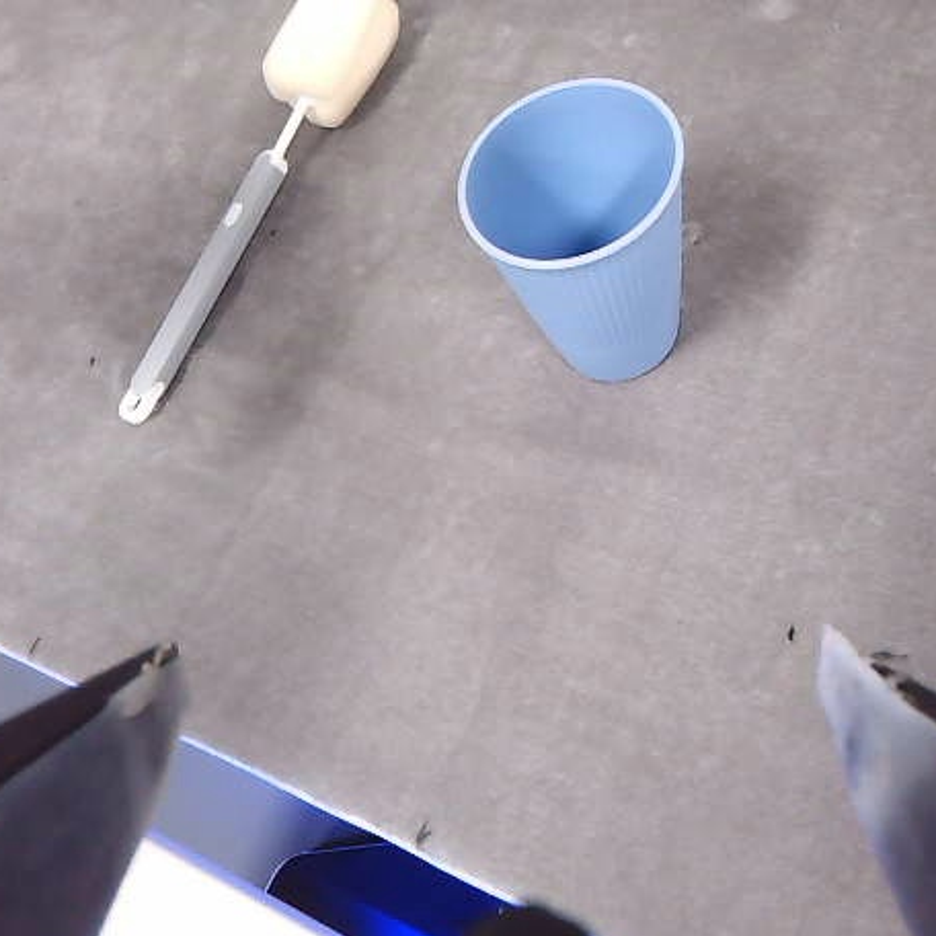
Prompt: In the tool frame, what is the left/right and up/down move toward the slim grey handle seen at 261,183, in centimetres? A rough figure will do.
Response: left by 13 cm / up by 5 cm

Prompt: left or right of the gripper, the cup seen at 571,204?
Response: right

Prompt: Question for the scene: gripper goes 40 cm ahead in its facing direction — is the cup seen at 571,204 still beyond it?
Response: no

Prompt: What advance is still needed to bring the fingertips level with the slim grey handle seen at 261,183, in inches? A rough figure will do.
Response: 16 in

